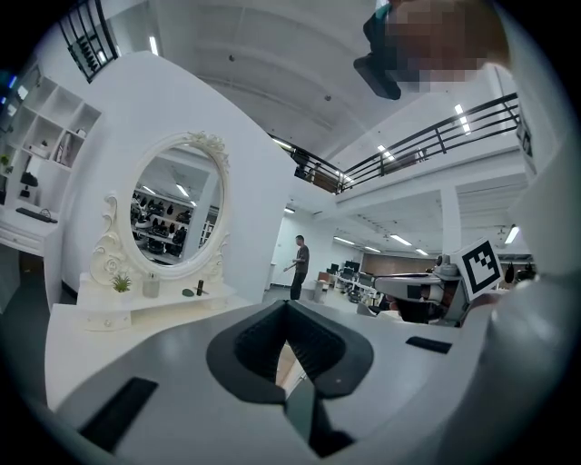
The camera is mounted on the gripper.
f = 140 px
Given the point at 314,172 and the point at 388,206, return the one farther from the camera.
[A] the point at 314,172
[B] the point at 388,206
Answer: [A] the point at 314,172
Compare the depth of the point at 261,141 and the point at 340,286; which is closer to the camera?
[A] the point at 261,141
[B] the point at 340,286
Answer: [A] the point at 261,141
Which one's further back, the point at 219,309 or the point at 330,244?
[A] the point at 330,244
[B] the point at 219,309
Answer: [A] the point at 330,244
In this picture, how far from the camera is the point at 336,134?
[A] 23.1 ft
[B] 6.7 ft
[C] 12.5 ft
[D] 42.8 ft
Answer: [C] 12.5 ft
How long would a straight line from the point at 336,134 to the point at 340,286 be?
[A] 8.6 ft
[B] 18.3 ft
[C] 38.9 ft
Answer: [B] 18.3 ft
